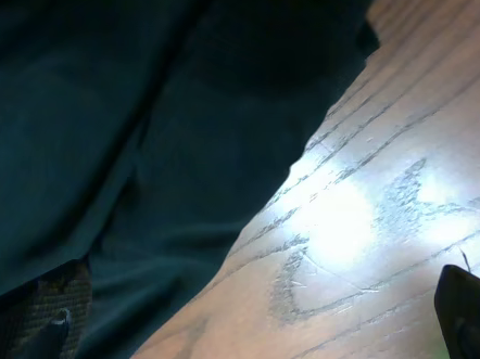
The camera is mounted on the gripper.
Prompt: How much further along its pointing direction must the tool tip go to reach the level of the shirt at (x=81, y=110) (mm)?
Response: Approx. 91 millimeters

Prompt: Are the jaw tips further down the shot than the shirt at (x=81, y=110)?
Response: Yes

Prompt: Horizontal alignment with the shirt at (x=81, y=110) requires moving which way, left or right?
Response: Left

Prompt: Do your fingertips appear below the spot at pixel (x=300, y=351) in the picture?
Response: No

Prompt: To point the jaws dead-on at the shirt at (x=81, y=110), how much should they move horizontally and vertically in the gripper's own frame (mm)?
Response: Left by 87 millimeters; up by 24 millimeters

